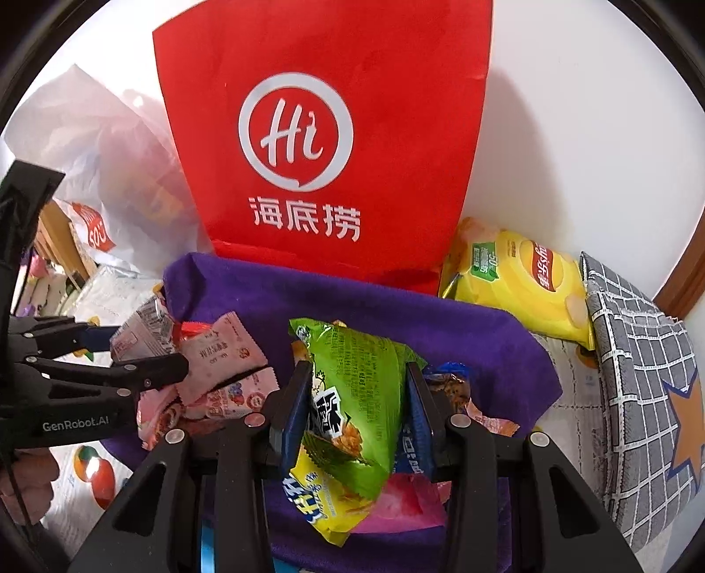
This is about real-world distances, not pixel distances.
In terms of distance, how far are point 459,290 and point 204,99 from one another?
25.5 centimetres

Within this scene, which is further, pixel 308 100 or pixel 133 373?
pixel 308 100

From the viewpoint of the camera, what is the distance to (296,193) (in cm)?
18.0

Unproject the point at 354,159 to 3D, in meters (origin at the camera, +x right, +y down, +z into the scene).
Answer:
(-0.003, -0.086, 0.150)

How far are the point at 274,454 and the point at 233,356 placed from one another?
0.476ft

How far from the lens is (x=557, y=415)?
174 millimetres

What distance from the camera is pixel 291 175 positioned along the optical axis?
170 mm

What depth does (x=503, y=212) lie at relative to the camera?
0.270m

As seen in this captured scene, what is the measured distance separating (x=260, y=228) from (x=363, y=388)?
0.586ft

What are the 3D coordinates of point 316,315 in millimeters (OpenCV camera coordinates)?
(-37, 14, 239)

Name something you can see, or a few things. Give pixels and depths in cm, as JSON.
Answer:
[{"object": "green snack bag", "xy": [353, 397], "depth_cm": 8.5}]

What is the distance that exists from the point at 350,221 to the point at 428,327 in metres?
0.109

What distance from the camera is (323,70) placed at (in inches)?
4.30

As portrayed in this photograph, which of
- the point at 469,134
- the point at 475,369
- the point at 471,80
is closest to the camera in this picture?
the point at 471,80

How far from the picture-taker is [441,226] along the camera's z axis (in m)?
0.169

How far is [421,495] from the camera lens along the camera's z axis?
119 mm

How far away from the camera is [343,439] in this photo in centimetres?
8.0

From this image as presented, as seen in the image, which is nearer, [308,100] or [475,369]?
[308,100]
